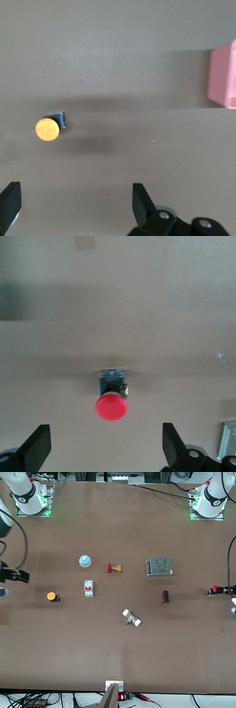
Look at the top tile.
> Shift needed to aim at the pink box @ (229, 74), excluding any forward motion (millimeters)?
Right: 231 millimeters, then up: 114 millimeters
> Give the lateral move that would center the gripper on the yellow button @ (48, 129). In millimeters, please.
Left: 59 millimeters
> how much further forward from the jaw tips to the pink box @ (229, 74)
In millimeters, please.
146 millimeters
> How far ahead along the tool axis is the yellow button @ (48, 129) from the TCP (millimeters)?
159 millimeters
> Does the robot need to move its hand up or down, as its camera sees things, to point at the yellow button @ (48, 129)?
Up
